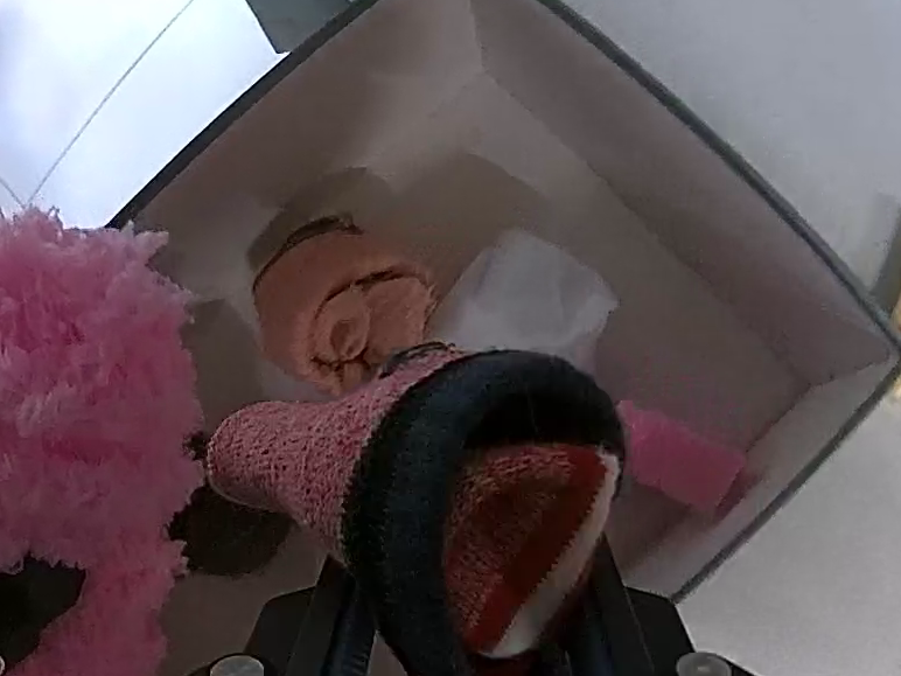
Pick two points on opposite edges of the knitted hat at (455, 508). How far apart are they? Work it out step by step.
Actual span ≈ 4.0 cm
Endpoints: (367, 598), (586, 376)
Span in pixels = √((586 - 367)² + (598 - 376)²) = 312 px
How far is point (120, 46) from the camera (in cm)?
101.6
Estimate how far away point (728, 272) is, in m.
0.253
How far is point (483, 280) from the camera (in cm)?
24.5
